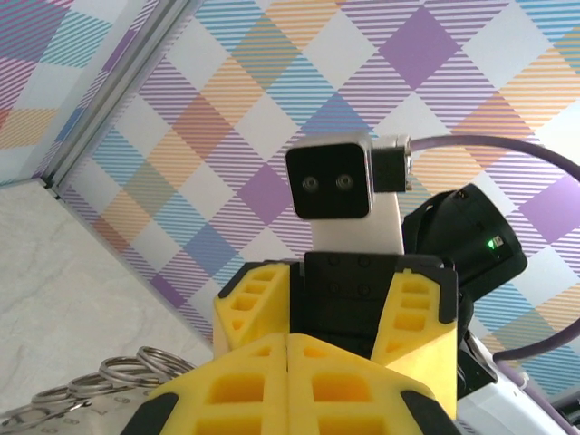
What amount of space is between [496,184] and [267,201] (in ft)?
1.31

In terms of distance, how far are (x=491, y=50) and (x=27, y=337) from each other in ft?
2.61

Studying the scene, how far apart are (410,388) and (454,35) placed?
2.011 feet

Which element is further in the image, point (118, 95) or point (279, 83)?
point (118, 95)

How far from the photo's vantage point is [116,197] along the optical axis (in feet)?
2.46

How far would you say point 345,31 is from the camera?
0.57 meters

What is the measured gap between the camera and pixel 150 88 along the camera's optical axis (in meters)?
0.66

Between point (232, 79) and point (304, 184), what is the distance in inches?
19.95

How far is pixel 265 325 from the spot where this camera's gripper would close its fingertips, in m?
0.06

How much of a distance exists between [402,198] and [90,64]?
57.3 centimetres

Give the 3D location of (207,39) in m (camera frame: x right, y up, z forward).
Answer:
(-0.134, 0.312, 0.615)

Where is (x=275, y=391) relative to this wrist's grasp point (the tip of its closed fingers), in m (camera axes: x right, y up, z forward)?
(-0.002, 0.004, -0.028)

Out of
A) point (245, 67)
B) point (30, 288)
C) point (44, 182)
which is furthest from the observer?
point (44, 182)

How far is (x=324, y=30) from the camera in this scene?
0.57 metres

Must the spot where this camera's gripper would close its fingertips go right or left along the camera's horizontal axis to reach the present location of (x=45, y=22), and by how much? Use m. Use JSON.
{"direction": "left", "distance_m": 0.305}

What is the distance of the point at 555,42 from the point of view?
513mm

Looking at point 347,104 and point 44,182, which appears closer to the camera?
point 347,104

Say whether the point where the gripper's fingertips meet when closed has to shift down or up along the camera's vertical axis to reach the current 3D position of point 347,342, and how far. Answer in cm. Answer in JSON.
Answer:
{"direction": "down", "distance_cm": 3.0}

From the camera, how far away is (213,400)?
68mm

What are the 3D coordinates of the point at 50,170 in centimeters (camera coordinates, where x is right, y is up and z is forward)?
(-48.0, 9.8, 72.2)

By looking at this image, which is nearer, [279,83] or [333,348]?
[333,348]

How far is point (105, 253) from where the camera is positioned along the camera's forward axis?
2.269 feet

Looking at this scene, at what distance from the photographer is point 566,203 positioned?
0.58 metres

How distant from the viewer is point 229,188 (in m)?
0.69

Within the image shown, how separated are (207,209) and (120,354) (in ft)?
0.98

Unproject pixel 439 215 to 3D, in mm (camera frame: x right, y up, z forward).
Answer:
(110, 2, 251)

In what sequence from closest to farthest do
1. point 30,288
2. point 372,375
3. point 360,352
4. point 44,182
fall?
point 372,375
point 360,352
point 30,288
point 44,182
